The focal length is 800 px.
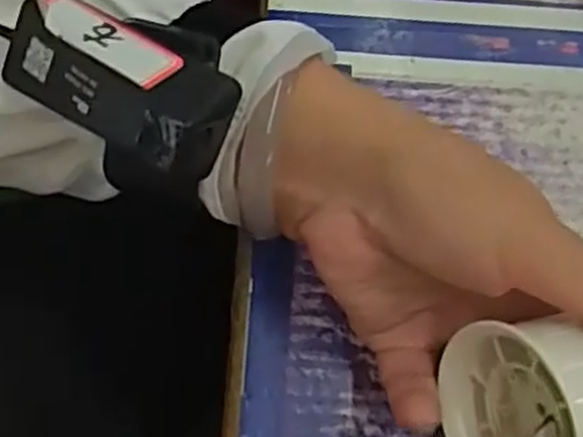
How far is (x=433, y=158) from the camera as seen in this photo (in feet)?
0.754

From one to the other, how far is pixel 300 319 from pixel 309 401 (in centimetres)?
3.0

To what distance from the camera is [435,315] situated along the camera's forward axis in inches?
10.59

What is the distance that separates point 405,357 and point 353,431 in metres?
0.042

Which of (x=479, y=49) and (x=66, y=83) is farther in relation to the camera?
(x=479, y=49)

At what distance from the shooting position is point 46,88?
9.11 inches

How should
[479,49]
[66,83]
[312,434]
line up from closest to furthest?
[66,83], [312,434], [479,49]

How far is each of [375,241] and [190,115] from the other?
0.241 feet

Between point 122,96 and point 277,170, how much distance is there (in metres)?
0.058

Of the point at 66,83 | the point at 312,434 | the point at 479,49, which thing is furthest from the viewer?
the point at 479,49

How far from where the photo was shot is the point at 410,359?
268mm

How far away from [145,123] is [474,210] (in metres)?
0.095

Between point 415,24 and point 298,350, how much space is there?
15.5cm

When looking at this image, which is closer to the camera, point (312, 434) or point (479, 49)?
point (312, 434)

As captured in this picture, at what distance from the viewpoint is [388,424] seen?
0.294m

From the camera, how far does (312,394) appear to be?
0.974 ft

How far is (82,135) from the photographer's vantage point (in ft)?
0.904

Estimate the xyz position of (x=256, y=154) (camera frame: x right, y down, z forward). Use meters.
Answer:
(-0.011, -0.020, 0.248)

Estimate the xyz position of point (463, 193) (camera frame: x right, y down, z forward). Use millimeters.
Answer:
(49, -7, 226)

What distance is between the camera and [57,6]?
0.747 ft

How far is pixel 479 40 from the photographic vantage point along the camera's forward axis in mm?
352

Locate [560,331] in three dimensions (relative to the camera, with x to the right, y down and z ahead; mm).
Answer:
(79, 33, 236)
